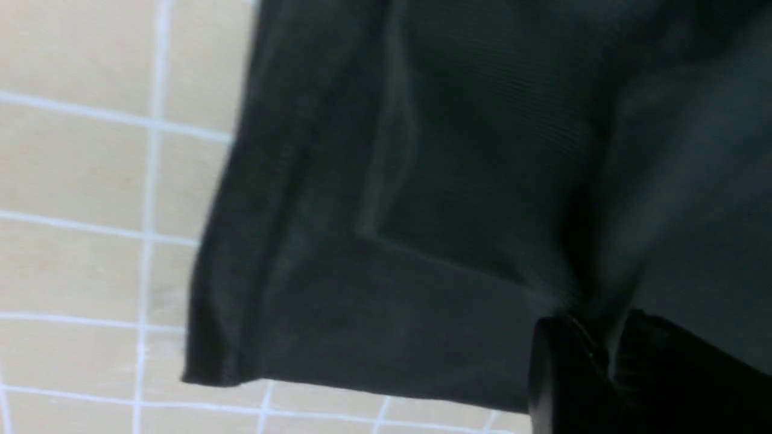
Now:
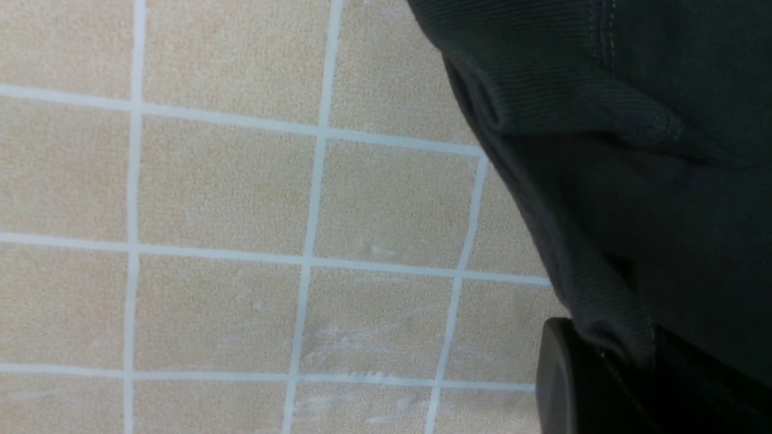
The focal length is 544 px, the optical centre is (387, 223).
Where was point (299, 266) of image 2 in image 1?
[141, 240]
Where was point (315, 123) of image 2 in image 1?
[147, 116]
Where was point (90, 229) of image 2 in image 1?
out of view
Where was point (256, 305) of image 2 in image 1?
[100, 268]
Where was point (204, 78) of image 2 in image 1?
[23, 63]
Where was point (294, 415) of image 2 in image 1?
[146, 355]
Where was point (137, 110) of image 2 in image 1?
out of view
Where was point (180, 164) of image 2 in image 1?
[9, 142]
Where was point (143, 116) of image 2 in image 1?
out of view
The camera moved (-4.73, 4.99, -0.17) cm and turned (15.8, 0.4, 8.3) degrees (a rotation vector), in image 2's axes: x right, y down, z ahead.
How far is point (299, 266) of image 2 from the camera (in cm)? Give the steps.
Same point in image 1: (141, 240)
Lens distortion: small
Corrected for the turn = (141, 240) rotated by (-15.8, -0.4, -8.3) degrees = (139, 434)
Shift in y = 434 - 266 = 168 px
Pixels from centre = 434 - 223 = 211 px
Depth = (focal length * move down - pixels from centre * move ahead) / shift = (544 * 4.99 - 211 * (-0.17)) / 168 = (2714.56 - (-35.87)) / 168 = 2750.43 / 168 = 16.4 cm
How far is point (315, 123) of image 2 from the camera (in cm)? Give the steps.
Same point in image 1: (147, 116)
Lens distortion: small
Corrected for the turn = (147, 116) rotated by (-15.8, -0.4, -8.3) degrees = (142, 303)
Shift in y = 303 - 123 = 180 px
Pixels from centre = 303 - 223 = 80 px
Depth = (focal length * move down - pixels from centre * move ahead) / shift = (544 * 4.99 - 80 * (-0.17)) / 180 = (2714.56 - (-13.6)) / 180 = 2728.16 / 180 = 15.2 cm
